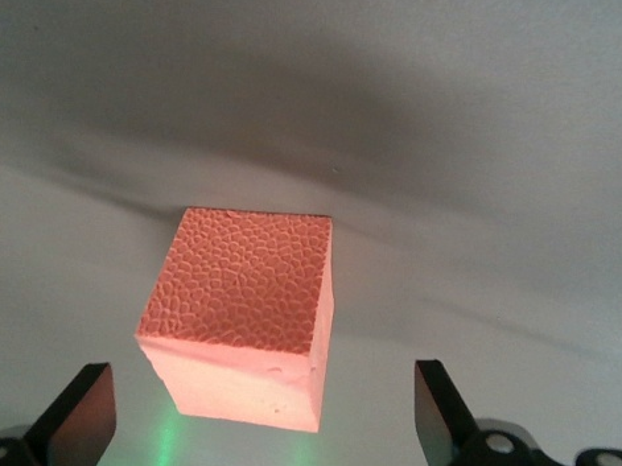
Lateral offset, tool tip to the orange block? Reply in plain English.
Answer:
About 0.010 meters to the left.
